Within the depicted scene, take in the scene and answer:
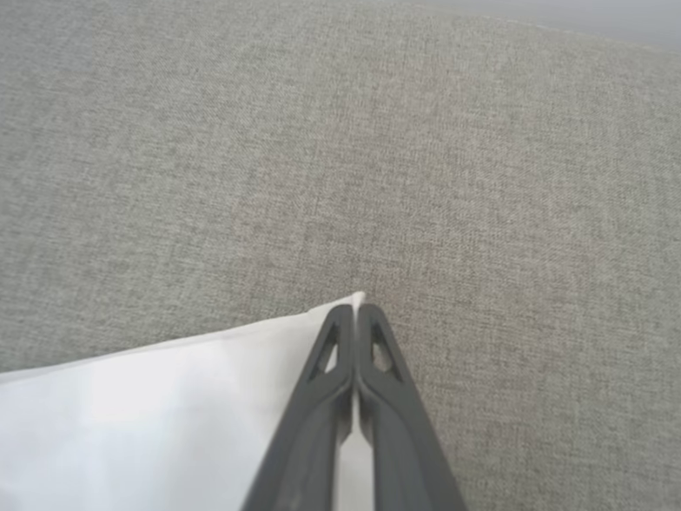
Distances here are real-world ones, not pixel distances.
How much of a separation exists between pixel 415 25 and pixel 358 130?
0.187 feet

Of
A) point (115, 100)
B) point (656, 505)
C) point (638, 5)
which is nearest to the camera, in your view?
point (656, 505)

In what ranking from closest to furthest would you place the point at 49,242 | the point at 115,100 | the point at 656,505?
the point at 656,505 < the point at 49,242 < the point at 115,100

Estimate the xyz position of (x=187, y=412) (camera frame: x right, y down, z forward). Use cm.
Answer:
(-4.0, 4.1, 11.3)

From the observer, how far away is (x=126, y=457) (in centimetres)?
11.0

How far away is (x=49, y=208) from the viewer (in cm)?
13.9

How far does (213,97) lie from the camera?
155 millimetres

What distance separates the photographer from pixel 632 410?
0.113 metres

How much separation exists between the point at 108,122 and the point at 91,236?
43 mm

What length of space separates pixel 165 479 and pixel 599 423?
0.383ft

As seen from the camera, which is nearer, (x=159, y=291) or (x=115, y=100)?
(x=159, y=291)

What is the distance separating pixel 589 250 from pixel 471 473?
0.252 feet

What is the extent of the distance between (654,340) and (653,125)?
8.1cm

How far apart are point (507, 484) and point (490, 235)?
0.234ft

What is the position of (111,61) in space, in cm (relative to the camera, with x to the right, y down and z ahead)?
(-8.4, -7.1, 16.3)

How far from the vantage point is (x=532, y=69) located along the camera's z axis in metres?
0.159

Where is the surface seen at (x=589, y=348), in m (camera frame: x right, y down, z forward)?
(0.073, 0.027, 0.119)

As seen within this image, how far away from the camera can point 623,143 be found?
0.478 ft

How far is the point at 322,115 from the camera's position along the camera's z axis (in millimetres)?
151

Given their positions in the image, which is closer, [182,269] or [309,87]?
[182,269]

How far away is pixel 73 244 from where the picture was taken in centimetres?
13.4

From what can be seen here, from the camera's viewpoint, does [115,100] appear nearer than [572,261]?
No

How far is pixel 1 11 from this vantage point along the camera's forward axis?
0.176 metres
